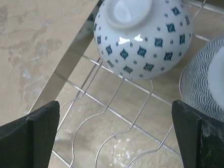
- For this photo, is the spot at pixel <221, 98> or the diamond-dotted bowl located at <141, 30> closer to the camera? Answer in a sentence.
- It's the spot at pixel <221, 98>.
- How far away from the viewer does the spot at pixel <110, 45> sit? Answer in a sentence.
- Its depth is about 20.5 centimeters.
- More than 20 centimeters between the camera and the spot at pixel <9, 100>? Write 1 for yes and 0 for no.
- 1
- Work out whether the spot at pixel <22, 156> or the spot at pixel <58, 3> is the more distant one. Answer in a sentence.
- The spot at pixel <58, 3> is the more distant one.
- Looking at this photo, what's the depth of the spot at pixel <12, 135>? Answer in a sentence.
- The depth is 8.5 centimeters.
